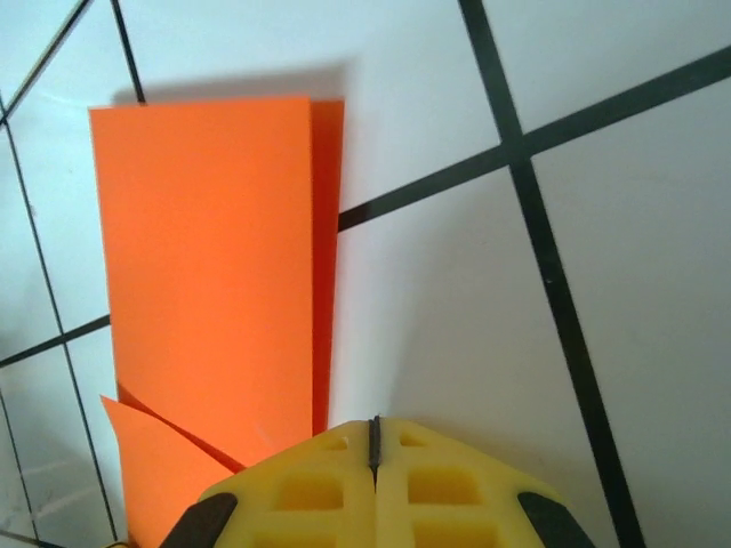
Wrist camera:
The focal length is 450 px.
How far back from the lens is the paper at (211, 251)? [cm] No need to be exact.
Looks like 12 cm.
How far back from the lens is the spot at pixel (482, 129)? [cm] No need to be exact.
Looks like 8 cm.
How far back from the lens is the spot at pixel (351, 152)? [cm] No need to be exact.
Looks like 10 cm.
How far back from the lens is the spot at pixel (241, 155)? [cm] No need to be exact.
Looks like 11 cm.
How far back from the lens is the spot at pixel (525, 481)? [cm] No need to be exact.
Looks like 7 cm.
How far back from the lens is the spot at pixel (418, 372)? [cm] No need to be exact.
Looks like 9 cm.
